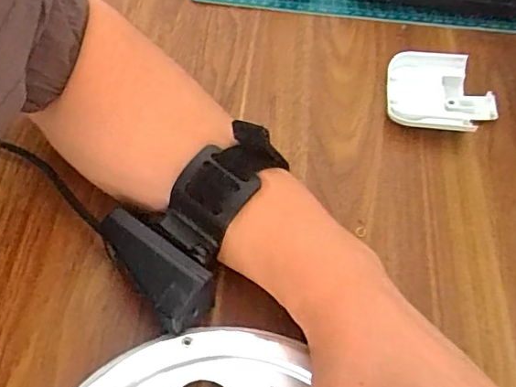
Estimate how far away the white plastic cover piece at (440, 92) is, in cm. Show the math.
Endpoints: (385, 97), (495, 97)
Real size ~ 8.1 cm
Size in pixels = 495 - 385 = 110 px
Focal length ~ 520 px
Distance from the camera = focal length * real size / size in pixels = 520 * 8.1 / 110 = 38.3 cm
